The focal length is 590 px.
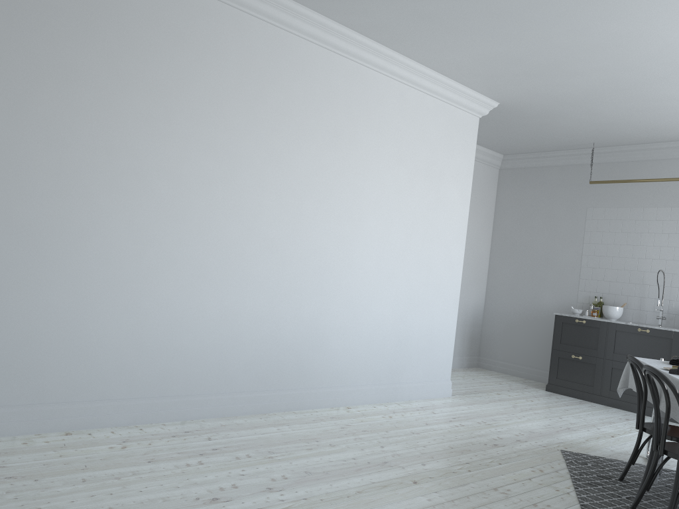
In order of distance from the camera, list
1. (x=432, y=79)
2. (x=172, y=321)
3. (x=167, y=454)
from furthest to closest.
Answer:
1. (x=432, y=79)
2. (x=172, y=321)
3. (x=167, y=454)

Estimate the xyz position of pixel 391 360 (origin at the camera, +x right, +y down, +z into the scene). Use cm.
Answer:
(52, 107, 591)

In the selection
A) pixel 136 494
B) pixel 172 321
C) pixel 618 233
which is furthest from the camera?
pixel 618 233

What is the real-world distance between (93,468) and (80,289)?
1187 millimetres

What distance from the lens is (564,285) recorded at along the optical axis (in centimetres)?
834

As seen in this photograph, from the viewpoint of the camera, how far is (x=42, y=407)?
374cm

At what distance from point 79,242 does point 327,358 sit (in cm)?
242

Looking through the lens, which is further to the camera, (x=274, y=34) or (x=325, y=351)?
(x=325, y=351)

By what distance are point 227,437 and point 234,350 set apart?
78 cm

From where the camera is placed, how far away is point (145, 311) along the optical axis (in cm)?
417

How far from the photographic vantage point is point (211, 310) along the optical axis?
4.52 m

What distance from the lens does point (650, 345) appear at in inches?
270

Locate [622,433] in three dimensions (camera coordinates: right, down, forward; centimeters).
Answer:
(275, 174, 573)

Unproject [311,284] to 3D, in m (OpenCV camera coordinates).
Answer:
(-0.25, 0.27, 5.17)

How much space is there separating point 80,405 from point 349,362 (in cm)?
244

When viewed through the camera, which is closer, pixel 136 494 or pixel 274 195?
pixel 136 494

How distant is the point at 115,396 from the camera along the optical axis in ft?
13.3

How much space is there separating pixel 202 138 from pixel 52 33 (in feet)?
3.85

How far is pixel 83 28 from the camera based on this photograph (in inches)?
149

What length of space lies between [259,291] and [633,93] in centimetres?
419

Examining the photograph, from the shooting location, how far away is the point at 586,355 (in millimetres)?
7391

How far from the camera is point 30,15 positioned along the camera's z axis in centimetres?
359
